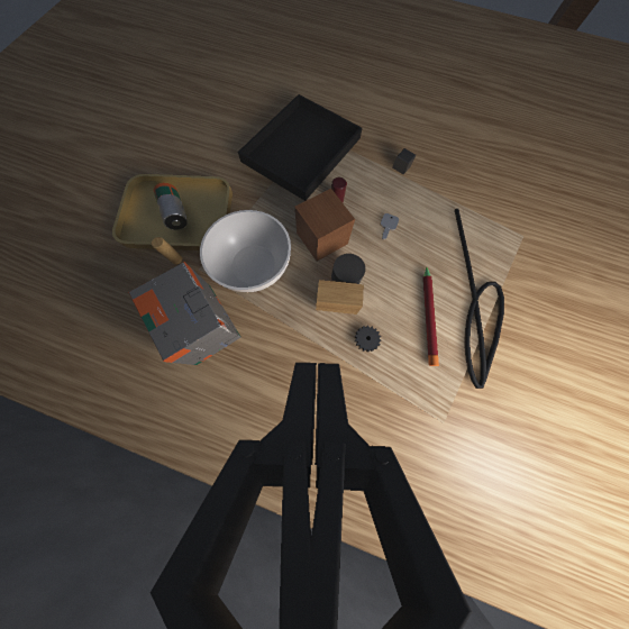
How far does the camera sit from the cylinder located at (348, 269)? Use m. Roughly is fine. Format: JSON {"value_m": 0.32}
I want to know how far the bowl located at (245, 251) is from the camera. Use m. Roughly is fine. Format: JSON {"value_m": 0.35}
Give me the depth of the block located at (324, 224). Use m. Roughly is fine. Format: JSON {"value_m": 0.30}
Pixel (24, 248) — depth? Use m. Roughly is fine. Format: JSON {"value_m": 0.35}
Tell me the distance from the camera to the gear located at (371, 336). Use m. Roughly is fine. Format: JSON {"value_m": 0.31}
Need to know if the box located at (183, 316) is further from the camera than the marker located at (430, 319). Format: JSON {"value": false}
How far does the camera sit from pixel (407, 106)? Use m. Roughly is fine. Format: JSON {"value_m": 0.45}
